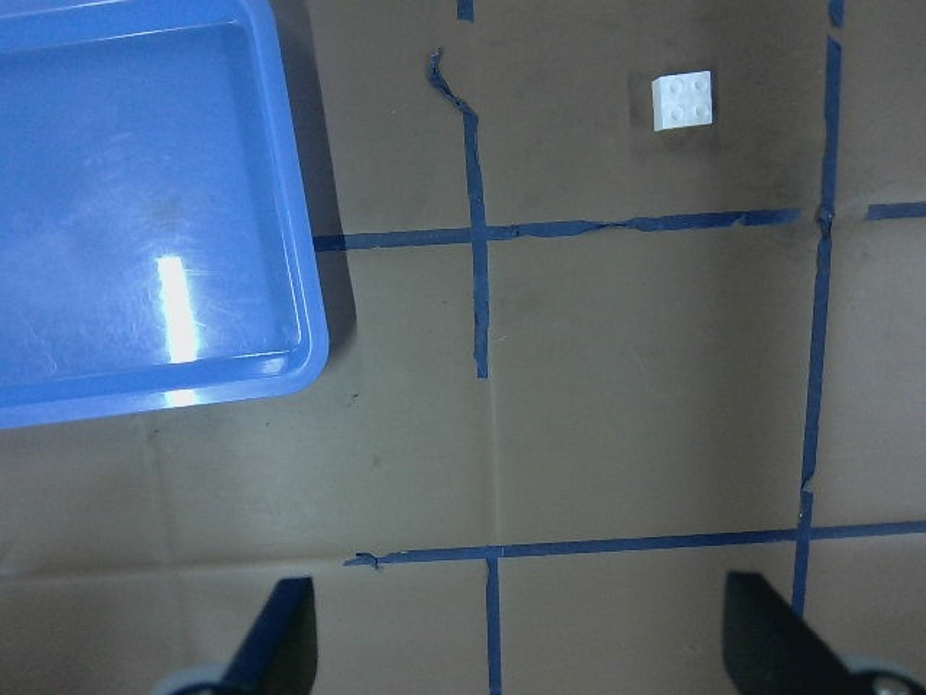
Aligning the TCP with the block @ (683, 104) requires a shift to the right.
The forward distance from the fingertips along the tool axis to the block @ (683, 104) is 28.0 centimetres.
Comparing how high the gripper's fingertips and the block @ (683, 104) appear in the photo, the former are lower.
